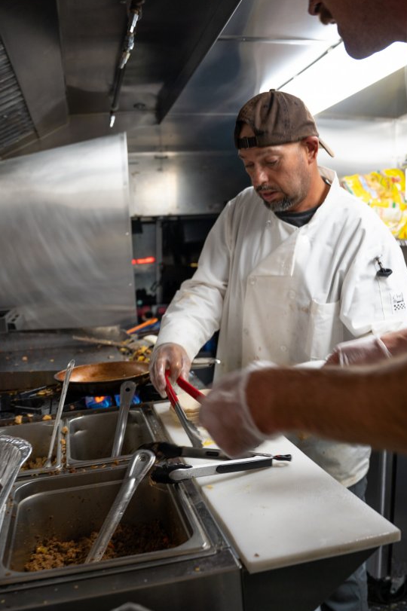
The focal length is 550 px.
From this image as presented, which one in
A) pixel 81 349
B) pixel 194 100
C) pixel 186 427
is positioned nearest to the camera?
pixel 186 427

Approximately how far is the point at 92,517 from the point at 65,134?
301 cm

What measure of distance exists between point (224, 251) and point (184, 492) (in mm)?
1160

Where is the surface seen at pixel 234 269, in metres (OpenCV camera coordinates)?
(0.12, -0.13, 2.03)

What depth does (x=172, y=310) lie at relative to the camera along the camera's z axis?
1956 mm

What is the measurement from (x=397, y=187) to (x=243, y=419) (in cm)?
231

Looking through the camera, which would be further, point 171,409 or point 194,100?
point 194,100

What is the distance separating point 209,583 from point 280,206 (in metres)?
1.31

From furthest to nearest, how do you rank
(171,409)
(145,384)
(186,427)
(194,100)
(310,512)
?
(194,100) > (145,384) > (171,409) > (186,427) > (310,512)

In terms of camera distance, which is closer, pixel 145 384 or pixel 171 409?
pixel 171 409

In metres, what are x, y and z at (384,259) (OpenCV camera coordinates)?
(0.59, -0.15, 1.80)

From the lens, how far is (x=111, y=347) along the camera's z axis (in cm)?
278

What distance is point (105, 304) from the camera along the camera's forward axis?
12.7 ft

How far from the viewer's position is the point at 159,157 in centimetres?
409

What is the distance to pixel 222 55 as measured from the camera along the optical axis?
2.55 meters

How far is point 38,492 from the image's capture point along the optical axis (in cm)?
121

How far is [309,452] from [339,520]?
834 mm

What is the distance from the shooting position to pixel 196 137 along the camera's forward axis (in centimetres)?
396

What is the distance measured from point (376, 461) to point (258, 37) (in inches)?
71.2

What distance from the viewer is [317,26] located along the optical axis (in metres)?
2.19

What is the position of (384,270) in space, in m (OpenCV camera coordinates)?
(0.59, -0.11, 1.76)

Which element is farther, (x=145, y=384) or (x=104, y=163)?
(x=104, y=163)

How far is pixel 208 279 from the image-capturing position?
2095 millimetres
